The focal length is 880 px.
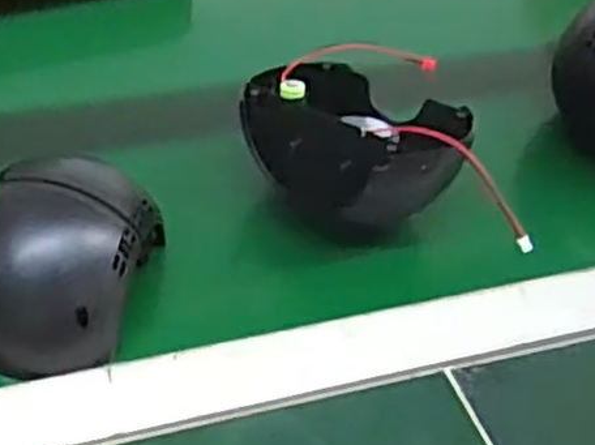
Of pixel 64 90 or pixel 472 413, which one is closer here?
pixel 472 413

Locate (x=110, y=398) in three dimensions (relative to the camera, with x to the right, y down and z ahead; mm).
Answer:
(-89, 83, 411)

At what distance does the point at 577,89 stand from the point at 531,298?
163 millimetres

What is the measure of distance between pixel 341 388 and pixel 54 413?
0.447ft

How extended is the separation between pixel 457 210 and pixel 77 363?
11.10 inches

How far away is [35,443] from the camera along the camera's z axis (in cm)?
39.0

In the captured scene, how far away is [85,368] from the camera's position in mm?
423

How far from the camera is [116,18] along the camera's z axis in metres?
0.750

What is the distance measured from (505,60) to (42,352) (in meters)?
0.466

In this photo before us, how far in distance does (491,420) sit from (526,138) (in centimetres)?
29.1

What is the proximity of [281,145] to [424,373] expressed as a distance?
155mm

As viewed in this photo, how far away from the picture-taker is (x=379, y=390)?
429 millimetres

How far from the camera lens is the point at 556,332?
0.467 meters

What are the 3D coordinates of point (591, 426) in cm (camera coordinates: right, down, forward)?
(13.9, 9.7, 42.9)

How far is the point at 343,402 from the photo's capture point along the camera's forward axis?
1.380 feet

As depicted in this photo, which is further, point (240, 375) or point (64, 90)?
point (64, 90)

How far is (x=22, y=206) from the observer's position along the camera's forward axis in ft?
1.386

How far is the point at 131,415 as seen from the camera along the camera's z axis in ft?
1.329

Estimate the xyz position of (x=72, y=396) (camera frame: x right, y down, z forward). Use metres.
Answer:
(-0.107, 0.082, 0.411)

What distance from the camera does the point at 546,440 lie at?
16.50 inches
